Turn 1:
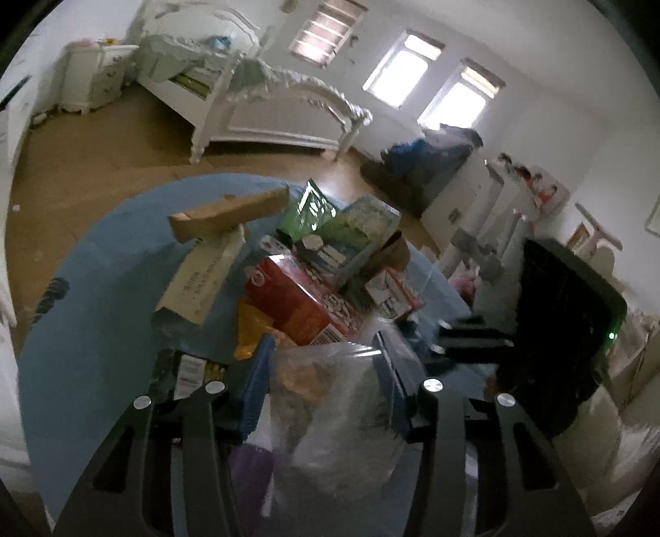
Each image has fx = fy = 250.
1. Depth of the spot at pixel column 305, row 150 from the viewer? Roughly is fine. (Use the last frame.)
8 feet
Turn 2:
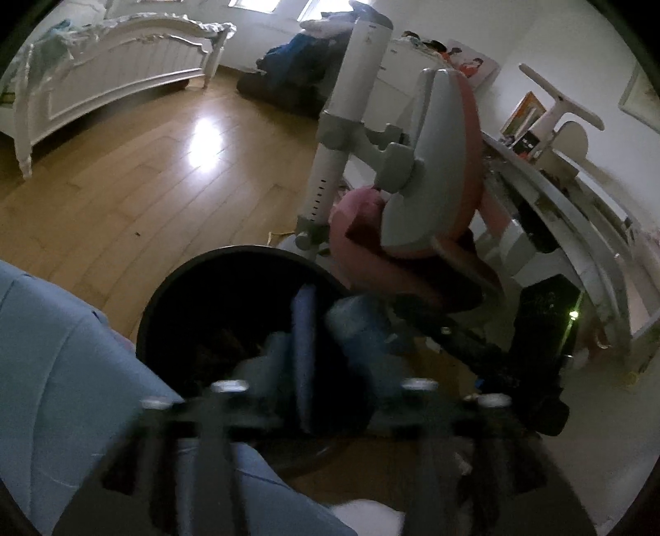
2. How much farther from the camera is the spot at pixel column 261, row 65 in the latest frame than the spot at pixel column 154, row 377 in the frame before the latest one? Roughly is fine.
5 feet
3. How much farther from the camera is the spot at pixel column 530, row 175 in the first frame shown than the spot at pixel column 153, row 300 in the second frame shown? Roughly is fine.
5 feet
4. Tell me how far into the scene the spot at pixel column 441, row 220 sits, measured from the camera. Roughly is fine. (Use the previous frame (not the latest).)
8 feet
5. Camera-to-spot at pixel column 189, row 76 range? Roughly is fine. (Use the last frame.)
5 feet
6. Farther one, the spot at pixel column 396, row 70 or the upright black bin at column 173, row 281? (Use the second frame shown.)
the spot at pixel column 396, row 70
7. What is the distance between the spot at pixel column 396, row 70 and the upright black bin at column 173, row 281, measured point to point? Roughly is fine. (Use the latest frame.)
7 feet
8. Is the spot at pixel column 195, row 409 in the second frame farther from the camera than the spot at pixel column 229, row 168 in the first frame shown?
no
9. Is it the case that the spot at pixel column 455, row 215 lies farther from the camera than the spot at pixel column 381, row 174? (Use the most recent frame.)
no
